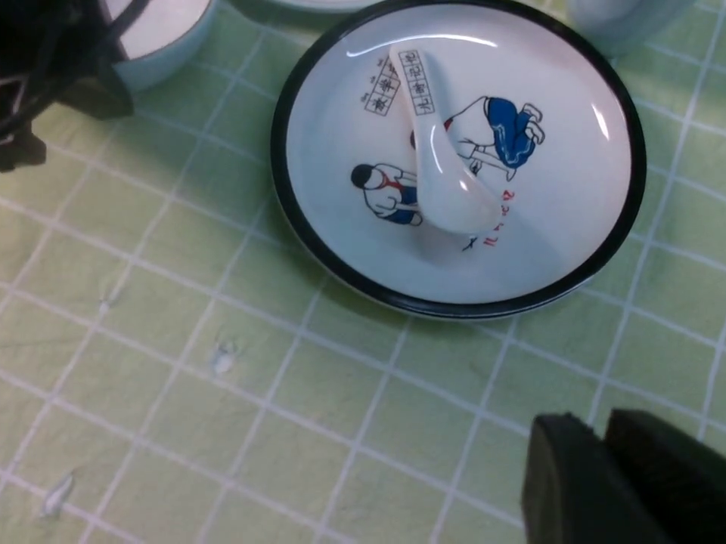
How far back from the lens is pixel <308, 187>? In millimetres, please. 355 millimetres.
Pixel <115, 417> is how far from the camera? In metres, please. About 0.32 metres.
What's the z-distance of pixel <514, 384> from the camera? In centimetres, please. Maybe 33 centimetres.
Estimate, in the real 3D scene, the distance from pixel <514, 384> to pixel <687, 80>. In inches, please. My estimate is 8 inches.
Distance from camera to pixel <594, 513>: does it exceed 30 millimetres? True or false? true
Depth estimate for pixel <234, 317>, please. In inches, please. About 13 inches from the camera.
